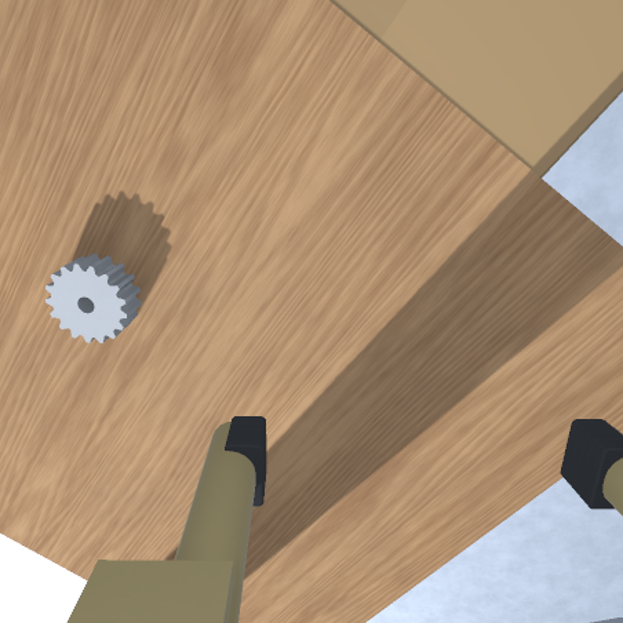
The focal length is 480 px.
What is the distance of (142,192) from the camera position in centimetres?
26.6

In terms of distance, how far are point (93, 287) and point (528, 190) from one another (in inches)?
9.37

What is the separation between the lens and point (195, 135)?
253mm

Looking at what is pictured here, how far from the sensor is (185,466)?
33.9cm

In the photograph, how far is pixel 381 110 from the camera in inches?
9.52

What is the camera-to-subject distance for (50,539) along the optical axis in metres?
0.382

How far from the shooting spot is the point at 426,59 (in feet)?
0.764

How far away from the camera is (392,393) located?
301mm

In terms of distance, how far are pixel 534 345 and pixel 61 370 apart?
300 mm

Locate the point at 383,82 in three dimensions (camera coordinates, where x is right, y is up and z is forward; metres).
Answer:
(0.034, 0.109, 0.237)

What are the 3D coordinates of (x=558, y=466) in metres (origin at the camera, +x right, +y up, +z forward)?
(0.159, -0.100, 0.311)

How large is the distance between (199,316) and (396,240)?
12.5cm

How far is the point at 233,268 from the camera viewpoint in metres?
0.279
